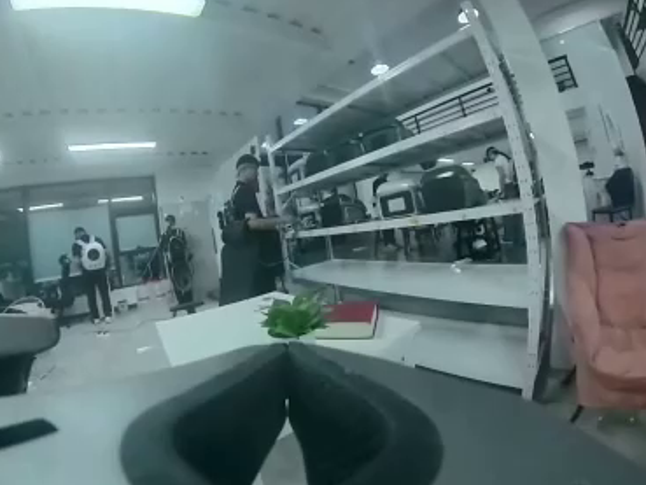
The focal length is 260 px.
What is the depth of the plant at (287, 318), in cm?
52.9
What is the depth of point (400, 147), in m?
1.34
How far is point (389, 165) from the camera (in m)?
1.85
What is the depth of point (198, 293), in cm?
436.3
